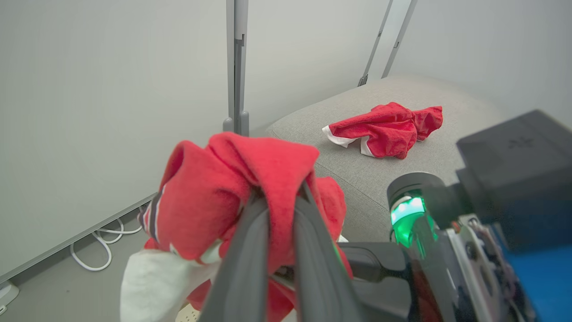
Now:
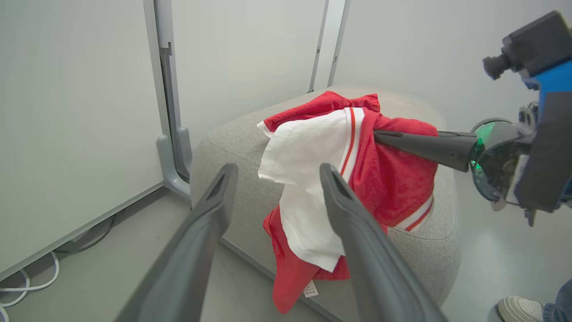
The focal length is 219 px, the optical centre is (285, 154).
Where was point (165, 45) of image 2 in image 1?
[239, 37]
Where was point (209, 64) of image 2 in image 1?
[274, 52]
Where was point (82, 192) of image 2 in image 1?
[165, 162]
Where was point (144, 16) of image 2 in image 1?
[225, 10]
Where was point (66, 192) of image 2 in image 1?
[155, 161]
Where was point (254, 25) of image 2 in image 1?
[319, 12]
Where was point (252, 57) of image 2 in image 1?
[313, 44]
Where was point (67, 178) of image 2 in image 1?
[156, 150]
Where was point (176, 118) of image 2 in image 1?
[240, 102]
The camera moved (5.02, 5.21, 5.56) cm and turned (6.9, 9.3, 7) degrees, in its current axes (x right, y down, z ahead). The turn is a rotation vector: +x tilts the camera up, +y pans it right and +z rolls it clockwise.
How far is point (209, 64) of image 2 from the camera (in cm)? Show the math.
In image 1: (274, 52)
Lens distortion: small
Without the rotation = (274, 52) rotated by (-6.9, -9.3, -7) degrees = (229, 85)
Disparity in y = 85 - 64 = 21 px
Pixels from centre = 85 - 154 = -69 px
Depth = (focal length * move down - pixels from centre * move ahead) / disparity = (219 * 5.21 - (-69) * 5.56) / 21 = (1140.99 - (-383.64)) / 21 = 1524.63 / 21 = 72.6 cm
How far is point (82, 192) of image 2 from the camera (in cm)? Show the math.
In image 1: (165, 162)
Lens distortion: too large to triangulate
Estimated depth ≈ 50.7 cm
